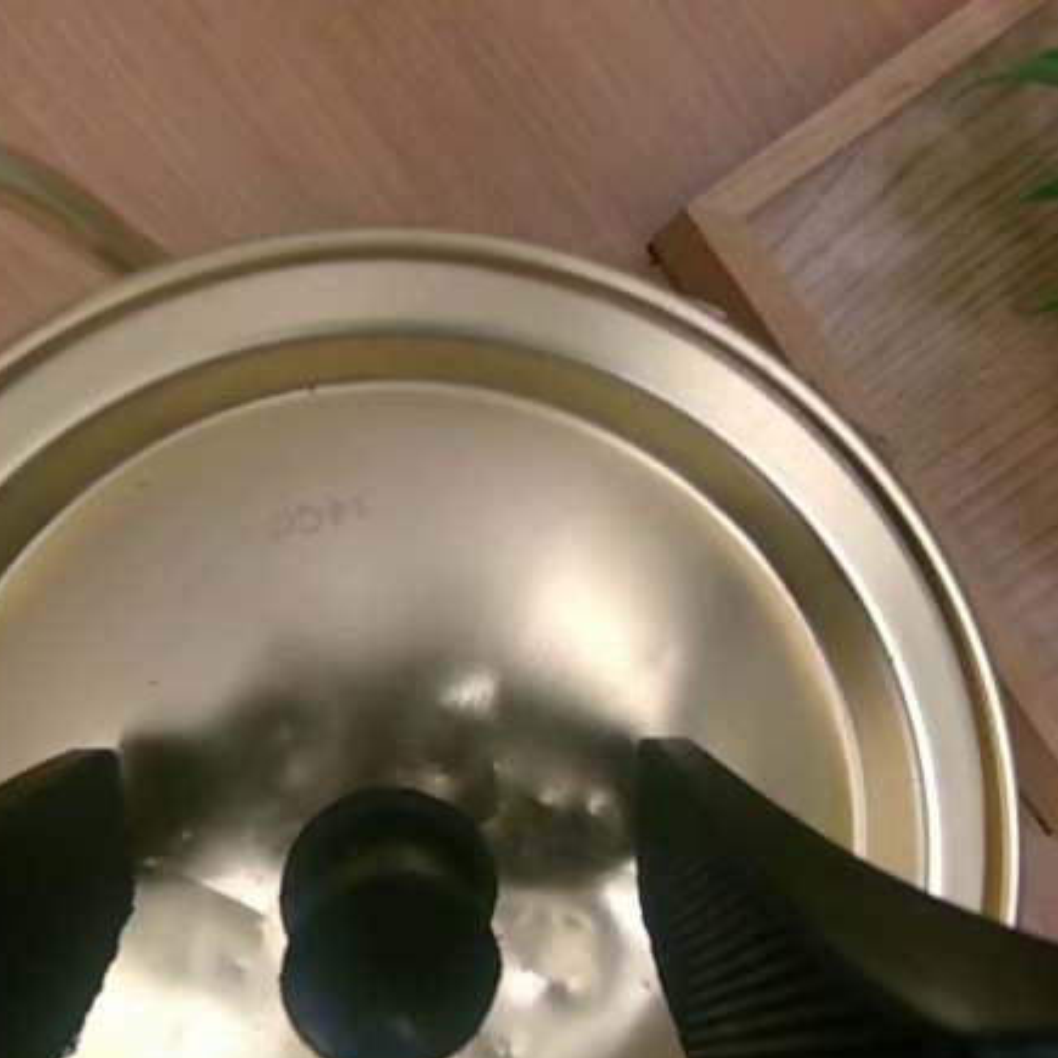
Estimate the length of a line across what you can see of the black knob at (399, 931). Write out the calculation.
Real span ~ 2.3 cm
Edges: (285, 931), (492, 931)
Apparent span = 492 - 285 = 207 px
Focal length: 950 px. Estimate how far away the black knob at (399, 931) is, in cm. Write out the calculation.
Distance = focal length * real span / apparent span = 950 * 2.3 / 207 = 10.6 cm
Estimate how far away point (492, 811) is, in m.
0.13
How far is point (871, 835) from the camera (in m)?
0.14
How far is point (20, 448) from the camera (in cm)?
12.0
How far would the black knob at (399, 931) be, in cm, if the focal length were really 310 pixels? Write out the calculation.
Distance = focal length * real span / apparent span = 310 * 2.3 / 207 = 3.4 cm
